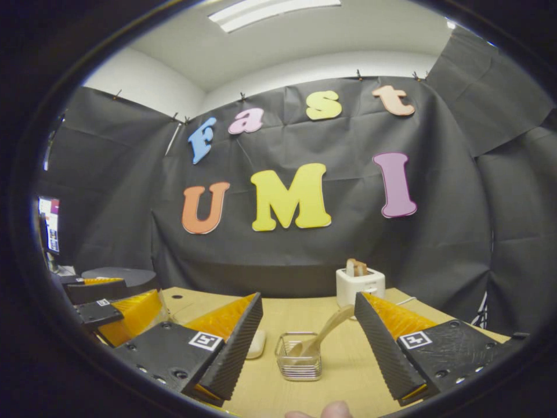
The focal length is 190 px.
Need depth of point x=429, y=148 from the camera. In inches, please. 20 in
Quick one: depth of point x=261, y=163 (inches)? 32 in
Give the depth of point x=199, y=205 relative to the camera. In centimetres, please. 86 cm
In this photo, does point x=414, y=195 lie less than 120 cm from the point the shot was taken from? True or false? true
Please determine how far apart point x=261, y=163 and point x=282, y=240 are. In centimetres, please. 38 cm
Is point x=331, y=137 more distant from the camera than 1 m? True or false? false
